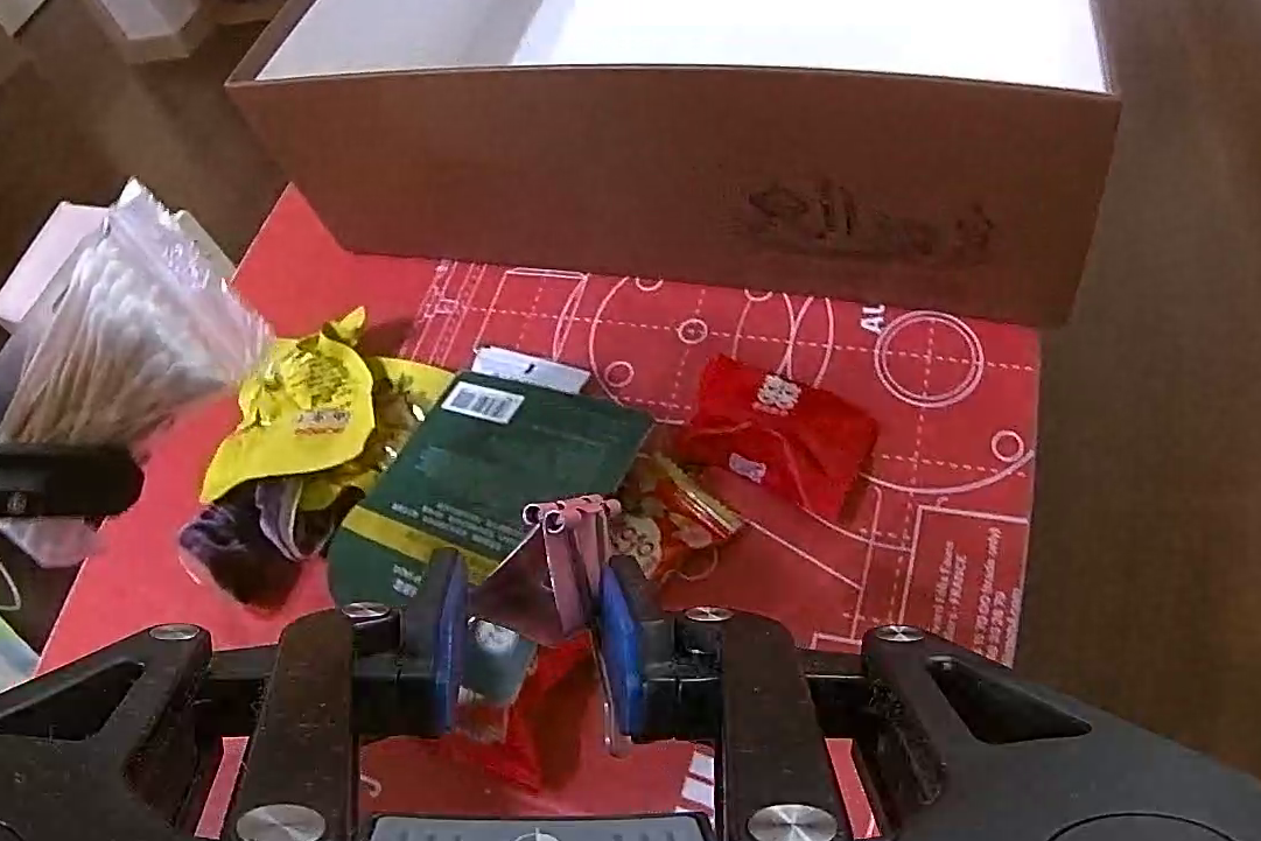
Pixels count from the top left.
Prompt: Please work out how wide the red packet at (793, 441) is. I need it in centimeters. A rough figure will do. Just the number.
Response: 4

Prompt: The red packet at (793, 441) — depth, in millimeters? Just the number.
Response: 285

